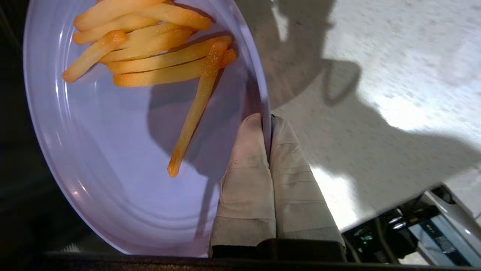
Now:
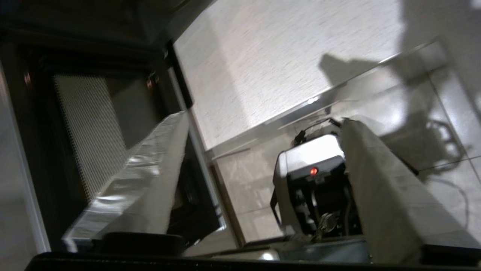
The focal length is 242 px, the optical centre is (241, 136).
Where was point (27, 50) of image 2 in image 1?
out of view
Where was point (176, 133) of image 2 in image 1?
moved
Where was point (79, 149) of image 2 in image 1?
out of view
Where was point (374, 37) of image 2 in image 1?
out of view
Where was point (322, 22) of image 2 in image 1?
[437, 60]
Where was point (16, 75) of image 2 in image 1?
out of view
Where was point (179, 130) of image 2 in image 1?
moved
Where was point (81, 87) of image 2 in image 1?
out of view
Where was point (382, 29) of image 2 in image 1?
out of view
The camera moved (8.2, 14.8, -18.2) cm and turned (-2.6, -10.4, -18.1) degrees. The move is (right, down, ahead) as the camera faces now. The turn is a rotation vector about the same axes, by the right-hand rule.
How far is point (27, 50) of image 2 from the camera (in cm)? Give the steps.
Match in image 1: out of view, so can't triangulate
Estimated depth ≈ 33.0 cm
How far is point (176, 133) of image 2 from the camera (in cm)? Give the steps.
Match in image 1: it moved, so can't triangulate
Estimated depth ≈ 11.0 cm
